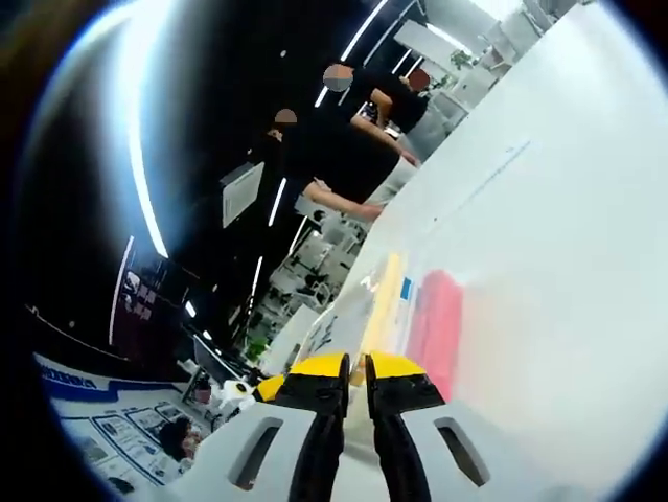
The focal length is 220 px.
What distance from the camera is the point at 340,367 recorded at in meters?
0.094

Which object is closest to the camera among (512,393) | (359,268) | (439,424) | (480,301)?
(439,424)

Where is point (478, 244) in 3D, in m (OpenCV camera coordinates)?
(0.180, -0.009, 0.235)

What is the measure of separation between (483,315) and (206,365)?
100.7 cm

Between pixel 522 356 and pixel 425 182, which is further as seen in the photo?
pixel 425 182

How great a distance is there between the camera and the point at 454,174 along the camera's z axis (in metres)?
0.456

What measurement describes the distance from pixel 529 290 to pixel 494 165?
264mm

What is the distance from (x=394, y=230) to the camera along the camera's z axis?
2.187 feet

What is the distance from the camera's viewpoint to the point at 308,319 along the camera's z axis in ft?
6.727

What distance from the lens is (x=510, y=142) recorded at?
0.260 meters

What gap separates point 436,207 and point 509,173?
0.706 feet

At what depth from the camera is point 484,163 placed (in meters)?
0.325

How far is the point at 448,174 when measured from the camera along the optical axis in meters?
0.490

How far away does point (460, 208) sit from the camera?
0.336 m

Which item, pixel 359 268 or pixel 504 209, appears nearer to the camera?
pixel 504 209

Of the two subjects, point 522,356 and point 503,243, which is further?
point 503,243

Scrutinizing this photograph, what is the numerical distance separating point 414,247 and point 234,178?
116.35 inches

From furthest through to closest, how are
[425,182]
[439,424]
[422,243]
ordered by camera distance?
1. [425,182]
2. [422,243]
3. [439,424]

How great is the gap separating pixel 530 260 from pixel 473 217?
0.154 metres

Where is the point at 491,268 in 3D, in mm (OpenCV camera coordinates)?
(165, 18, 190)

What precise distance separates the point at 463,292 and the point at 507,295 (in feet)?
0.215

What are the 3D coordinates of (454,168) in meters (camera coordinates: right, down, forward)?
(0.301, -0.212, 0.475)

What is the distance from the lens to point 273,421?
56 millimetres
